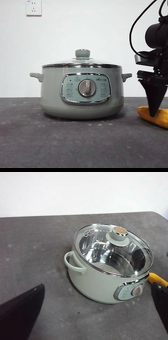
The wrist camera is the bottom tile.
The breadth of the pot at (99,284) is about 22.1 centimeters.
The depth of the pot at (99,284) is 40.2 centimeters.
